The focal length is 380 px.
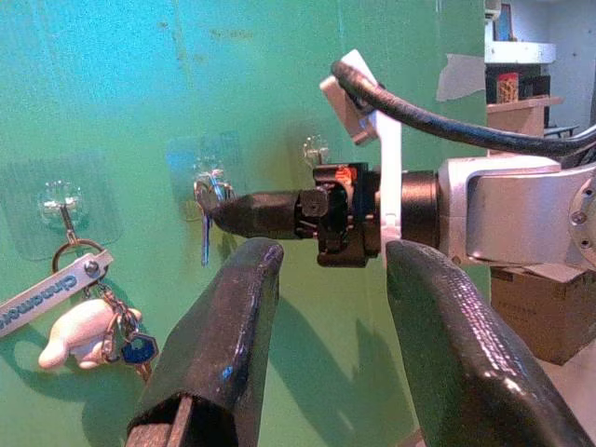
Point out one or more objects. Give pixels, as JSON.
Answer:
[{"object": "cardboard box", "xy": [535, 306]}]

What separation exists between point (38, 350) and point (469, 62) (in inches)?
17.88

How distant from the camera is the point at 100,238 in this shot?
0.23m

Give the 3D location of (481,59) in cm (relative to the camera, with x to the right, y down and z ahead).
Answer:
(20.1, -18.1, 41.4)

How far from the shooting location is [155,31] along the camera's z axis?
0.777 feet

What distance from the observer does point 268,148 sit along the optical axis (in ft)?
0.94

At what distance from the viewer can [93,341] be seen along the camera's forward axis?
0.21 metres

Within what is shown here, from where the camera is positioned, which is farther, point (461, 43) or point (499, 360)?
point (461, 43)

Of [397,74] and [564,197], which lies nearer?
[564,197]

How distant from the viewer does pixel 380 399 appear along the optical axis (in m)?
0.38

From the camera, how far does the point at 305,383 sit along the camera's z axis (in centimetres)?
32.5

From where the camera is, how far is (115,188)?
232 mm

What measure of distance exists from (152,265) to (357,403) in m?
0.24

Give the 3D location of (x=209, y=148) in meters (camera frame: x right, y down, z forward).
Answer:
(-0.062, -0.052, 0.262)

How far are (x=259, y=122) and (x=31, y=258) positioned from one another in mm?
168

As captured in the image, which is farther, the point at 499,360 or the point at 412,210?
the point at 412,210

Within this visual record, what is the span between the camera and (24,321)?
202 millimetres

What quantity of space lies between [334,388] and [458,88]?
0.33 m
